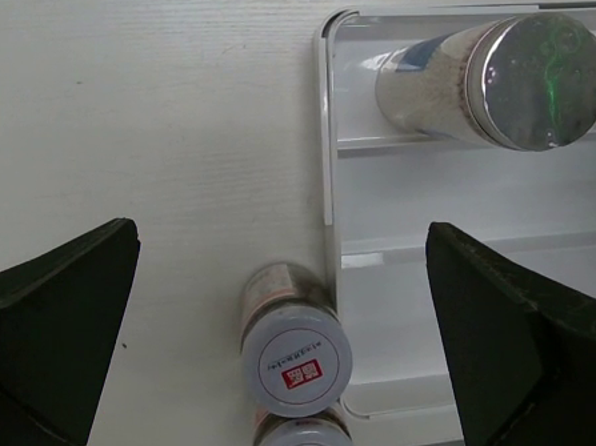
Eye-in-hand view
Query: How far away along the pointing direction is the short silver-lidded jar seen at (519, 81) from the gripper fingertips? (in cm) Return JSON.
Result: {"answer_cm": 8.1}
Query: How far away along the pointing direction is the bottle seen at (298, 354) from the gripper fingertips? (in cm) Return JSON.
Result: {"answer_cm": 2.2}
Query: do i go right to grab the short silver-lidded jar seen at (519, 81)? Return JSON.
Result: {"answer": true}
